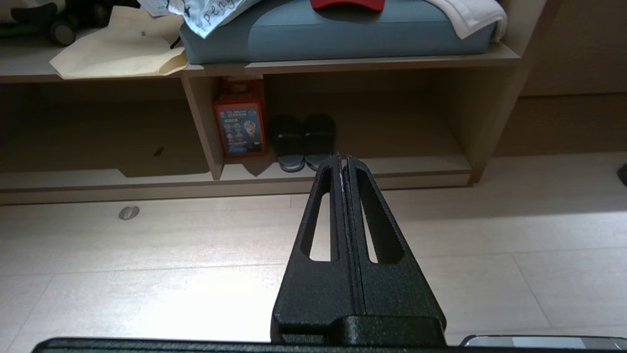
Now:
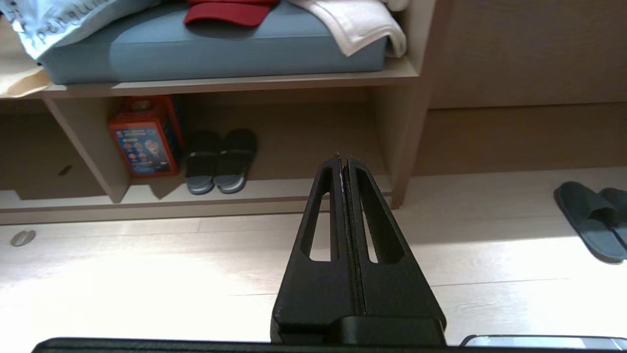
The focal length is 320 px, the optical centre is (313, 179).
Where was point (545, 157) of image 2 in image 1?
[603, 140]
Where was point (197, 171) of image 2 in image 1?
[286, 151]
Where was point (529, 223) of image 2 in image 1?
[599, 199]
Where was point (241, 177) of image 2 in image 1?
[330, 156]
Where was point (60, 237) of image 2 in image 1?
[162, 211]
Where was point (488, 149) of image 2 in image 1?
[546, 134]
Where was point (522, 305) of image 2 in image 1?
[607, 269]
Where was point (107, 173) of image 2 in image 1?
[212, 151]
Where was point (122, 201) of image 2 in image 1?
[221, 178]
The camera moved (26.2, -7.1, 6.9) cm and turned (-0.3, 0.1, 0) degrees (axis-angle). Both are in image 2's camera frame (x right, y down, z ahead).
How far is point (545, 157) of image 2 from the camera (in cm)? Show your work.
Same point in image 1: (603, 140)
Lens distortion: small
With the camera's turn undone = (603, 140) rotated by (0.3, -0.1, 0) degrees = (602, 138)
Shift in x = 602 - 545 = 57 px
Pixels from centre = 602 - 313 = 289 px
Depth = (focal length * move right - pixels from centre * move ahead) / shift = (320 * 26.2 - 289 * 6.9) / 57 = (8384 - 1994.1) / 57 = 6389.9 / 57 = 112.1 cm
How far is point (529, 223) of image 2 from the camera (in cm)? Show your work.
Same point in image 1: (599, 199)
Lens distortion: small
With the camera's turn undone = (599, 199) rotated by (0.3, -0.1, 0) degrees = (598, 197)
Shift in x = 598 - 529 = 69 px
Pixels from centre = 598 - 313 = 285 px
Depth = (focal length * move right - pixels from centre * move ahead) / shift = (320 * 26.2 - 285 * 6.9) / 69 = (8384 - 1966.5) / 69 = 6417.5 / 69 = 93.0 cm
